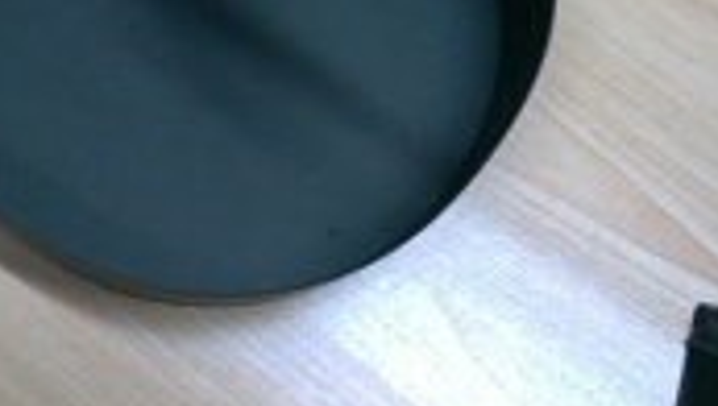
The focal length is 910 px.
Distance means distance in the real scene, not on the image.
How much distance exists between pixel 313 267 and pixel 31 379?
0.075 meters

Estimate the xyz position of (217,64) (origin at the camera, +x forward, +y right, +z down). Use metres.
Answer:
(0.234, -0.037, -0.036)

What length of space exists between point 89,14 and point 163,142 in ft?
0.129

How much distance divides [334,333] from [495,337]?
0.133 feet

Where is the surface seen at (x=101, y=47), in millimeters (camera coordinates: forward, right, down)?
(228, -66, -40)

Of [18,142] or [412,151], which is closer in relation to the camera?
[18,142]

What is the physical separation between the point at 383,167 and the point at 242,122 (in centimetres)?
3.8

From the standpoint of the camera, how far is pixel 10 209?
21.2cm

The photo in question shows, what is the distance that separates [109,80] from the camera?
0.744ft

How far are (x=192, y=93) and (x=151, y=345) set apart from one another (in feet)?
0.215

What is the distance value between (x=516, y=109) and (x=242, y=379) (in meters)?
0.094

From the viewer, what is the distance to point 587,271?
0.243m

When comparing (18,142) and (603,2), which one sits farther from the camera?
(603,2)

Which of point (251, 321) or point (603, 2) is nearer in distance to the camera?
point (251, 321)

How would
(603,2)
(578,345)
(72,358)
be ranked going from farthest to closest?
(603,2) > (578,345) > (72,358)

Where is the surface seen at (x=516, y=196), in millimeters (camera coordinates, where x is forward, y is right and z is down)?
(244, 39, -1)

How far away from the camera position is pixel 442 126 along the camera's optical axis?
0.243 metres

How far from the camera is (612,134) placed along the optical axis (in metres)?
0.253

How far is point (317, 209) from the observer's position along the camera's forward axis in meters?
0.231

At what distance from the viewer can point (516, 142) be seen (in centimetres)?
24.7

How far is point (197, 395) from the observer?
8.44 inches

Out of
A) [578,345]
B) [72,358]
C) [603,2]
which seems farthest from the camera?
[603,2]

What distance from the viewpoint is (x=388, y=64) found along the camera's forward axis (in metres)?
0.243
